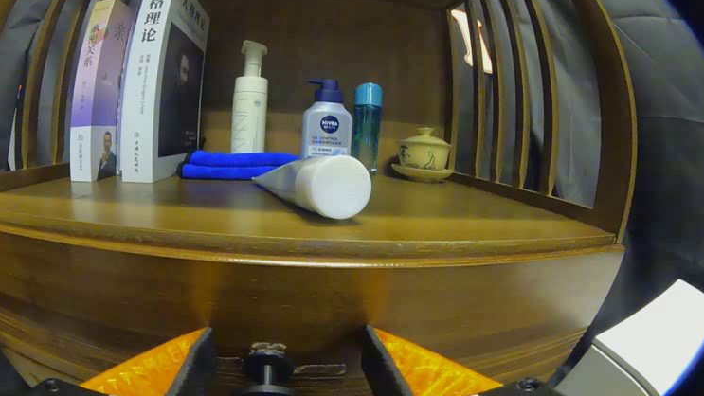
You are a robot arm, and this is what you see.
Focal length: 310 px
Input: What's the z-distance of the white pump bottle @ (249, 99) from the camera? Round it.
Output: Approximately 36 cm.
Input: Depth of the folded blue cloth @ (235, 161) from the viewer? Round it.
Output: Approximately 31 cm.
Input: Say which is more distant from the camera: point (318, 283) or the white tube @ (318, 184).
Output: The white tube @ (318, 184).
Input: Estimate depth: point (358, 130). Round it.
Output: Approximately 41 cm.
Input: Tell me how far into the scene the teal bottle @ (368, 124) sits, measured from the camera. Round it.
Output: Approximately 40 cm.
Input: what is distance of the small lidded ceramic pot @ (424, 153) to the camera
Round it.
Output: Approximately 42 cm.
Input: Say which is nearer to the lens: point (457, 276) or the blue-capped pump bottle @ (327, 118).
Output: Point (457, 276).
